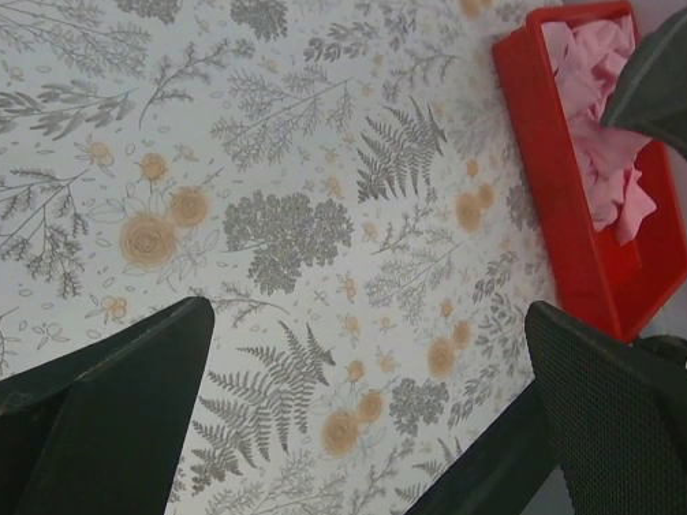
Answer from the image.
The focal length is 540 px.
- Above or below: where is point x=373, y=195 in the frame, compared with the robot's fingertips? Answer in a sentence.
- Point x=373, y=195 appears above the robot's fingertips in the frame.
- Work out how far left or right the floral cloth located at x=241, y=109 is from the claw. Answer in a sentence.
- It's 10.7 centimetres to the left.
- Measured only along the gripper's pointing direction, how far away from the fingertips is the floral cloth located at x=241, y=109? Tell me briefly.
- 29.1 centimetres from the fingertips.
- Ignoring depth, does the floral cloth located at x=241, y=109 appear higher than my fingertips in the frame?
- Yes.
